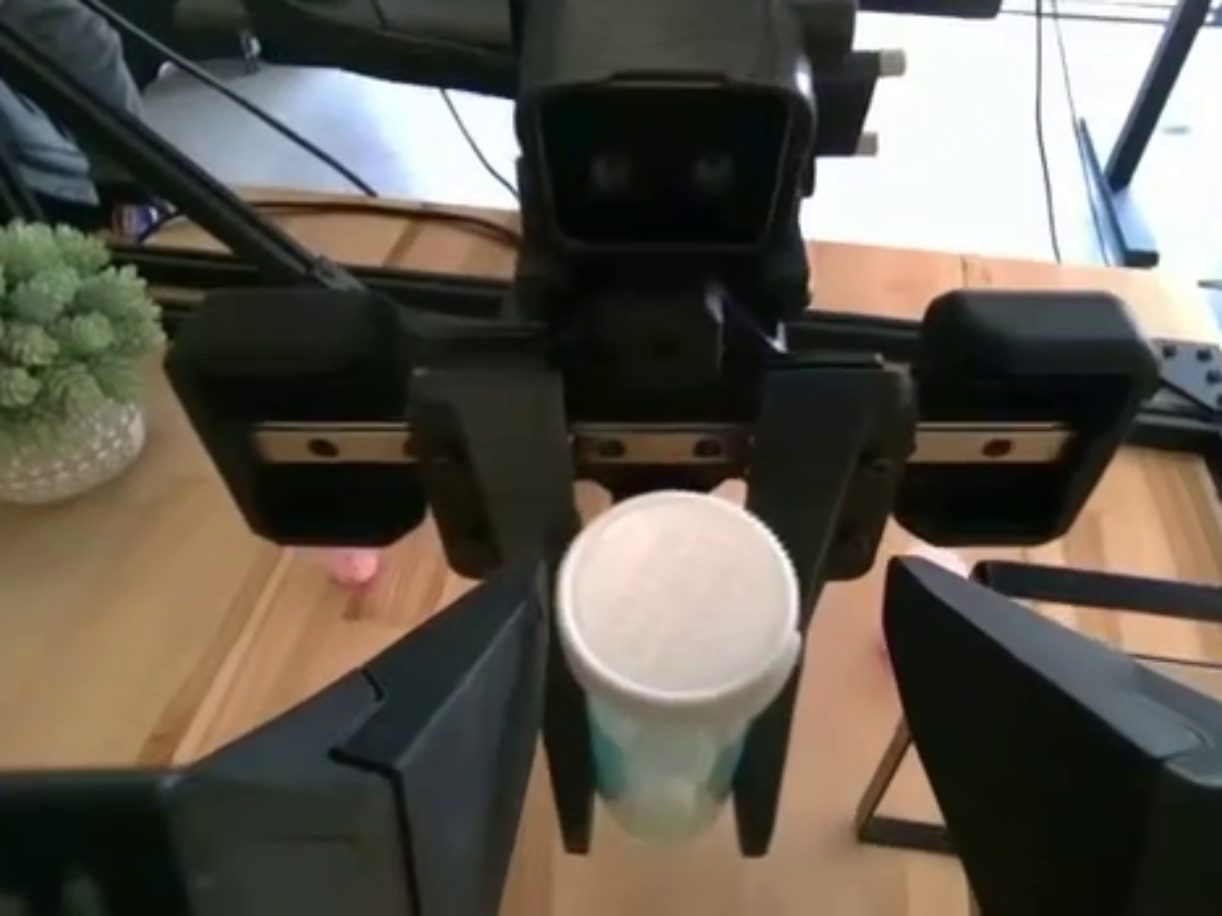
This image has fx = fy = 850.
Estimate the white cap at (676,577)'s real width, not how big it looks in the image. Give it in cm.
2.6 centimeters
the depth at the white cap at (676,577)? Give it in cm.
9.7 centimeters
